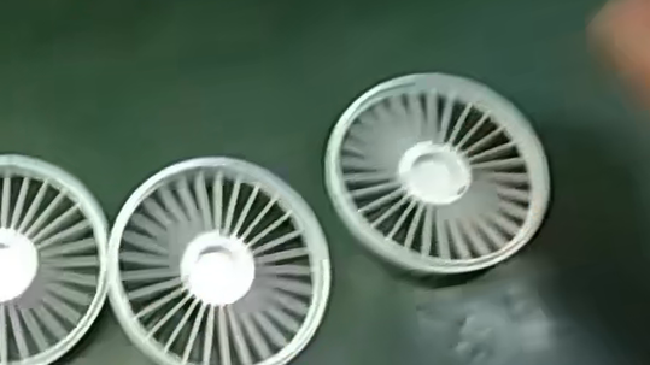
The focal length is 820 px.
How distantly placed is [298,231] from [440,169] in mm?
67

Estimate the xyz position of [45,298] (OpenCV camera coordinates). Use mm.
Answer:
(-111, 46, 313)

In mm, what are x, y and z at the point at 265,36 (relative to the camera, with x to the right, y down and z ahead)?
(-30, -72, 411)

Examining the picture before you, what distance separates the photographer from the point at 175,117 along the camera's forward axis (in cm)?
37.8

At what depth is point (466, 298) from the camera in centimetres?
35.5

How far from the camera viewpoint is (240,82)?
0.402 meters

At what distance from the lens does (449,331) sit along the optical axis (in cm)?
34.8

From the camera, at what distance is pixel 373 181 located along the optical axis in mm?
362

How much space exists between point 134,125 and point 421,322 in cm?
15.1

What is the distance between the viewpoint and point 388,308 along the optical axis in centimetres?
35.0

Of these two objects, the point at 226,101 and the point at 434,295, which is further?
the point at 226,101

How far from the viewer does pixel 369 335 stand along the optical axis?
347mm

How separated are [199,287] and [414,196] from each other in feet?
0.323

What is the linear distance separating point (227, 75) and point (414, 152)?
0.097 meters

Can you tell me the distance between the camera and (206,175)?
342 mm

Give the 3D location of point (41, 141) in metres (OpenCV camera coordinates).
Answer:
(-0.124, -0.018, 0.345)

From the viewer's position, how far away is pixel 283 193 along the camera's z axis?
0.350m

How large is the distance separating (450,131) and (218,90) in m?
0.107

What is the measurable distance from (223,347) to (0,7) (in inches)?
7.50
